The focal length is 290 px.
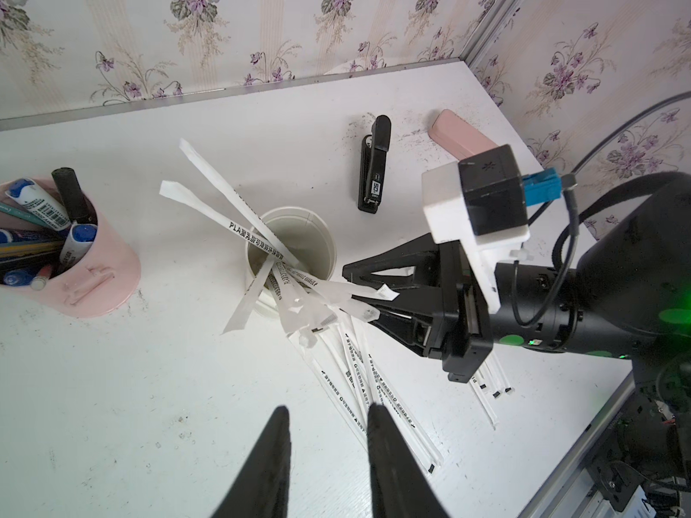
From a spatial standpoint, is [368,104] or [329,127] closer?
[329,127]

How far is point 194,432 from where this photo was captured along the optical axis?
0.309 meters

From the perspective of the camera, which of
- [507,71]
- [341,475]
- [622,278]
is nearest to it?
[622,278]

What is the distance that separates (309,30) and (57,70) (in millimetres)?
371

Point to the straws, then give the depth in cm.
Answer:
(236, 227), 25.4 cm

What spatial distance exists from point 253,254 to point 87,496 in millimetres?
260

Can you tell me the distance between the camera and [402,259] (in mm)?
227

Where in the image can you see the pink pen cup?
[57, 264]

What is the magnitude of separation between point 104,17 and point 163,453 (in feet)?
1.586

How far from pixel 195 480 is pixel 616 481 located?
55.9cm

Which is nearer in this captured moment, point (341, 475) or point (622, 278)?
point (622, 278)

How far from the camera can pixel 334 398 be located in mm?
363

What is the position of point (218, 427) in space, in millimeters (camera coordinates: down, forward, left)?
(173, 316, 140)

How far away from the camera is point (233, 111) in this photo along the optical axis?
0.469m

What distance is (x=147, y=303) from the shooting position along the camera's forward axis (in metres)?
0.335

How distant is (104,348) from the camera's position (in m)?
0.308

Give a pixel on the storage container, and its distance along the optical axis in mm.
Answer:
[290, 213], 315 mm

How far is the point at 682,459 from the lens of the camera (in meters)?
0.396

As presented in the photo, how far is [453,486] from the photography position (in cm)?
37.4

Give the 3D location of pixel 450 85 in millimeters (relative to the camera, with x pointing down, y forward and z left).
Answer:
(-379, 682, -244)

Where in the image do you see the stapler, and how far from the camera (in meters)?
[373, 175], 0.456 meters
